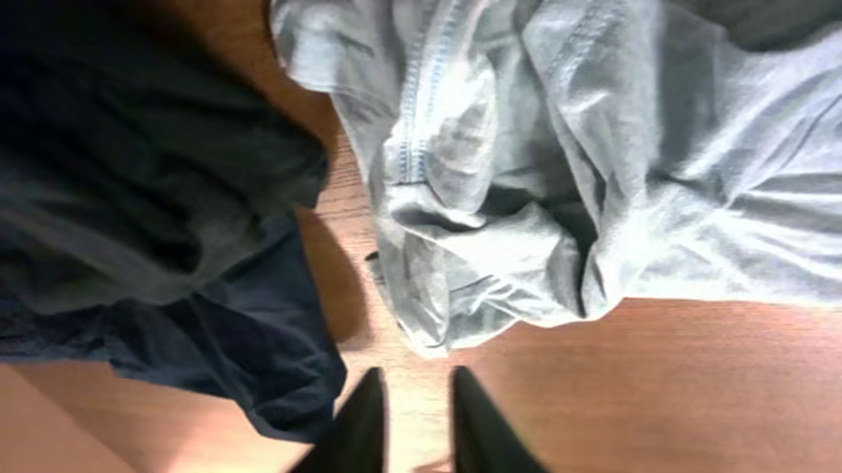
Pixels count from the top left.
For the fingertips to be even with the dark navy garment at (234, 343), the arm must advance 148 mm.
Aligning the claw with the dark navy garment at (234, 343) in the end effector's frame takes 123 mm to the left and 113 mm down.
